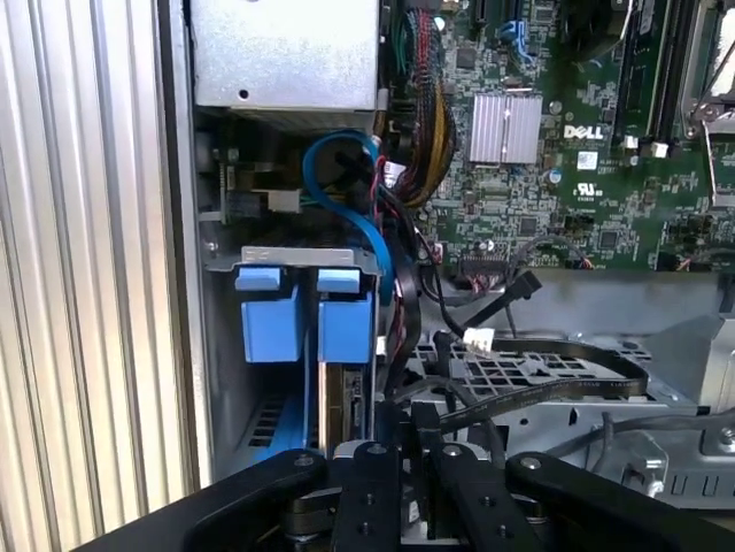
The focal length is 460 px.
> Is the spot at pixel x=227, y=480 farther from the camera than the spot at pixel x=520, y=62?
No.
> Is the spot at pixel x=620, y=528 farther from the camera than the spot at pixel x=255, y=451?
No.
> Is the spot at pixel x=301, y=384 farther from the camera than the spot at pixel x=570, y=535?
Yes.
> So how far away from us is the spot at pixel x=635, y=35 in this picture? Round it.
Its depth is about 0.27 meters.
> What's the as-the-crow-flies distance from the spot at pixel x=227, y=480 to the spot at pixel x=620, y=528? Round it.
approx 0.08 meters
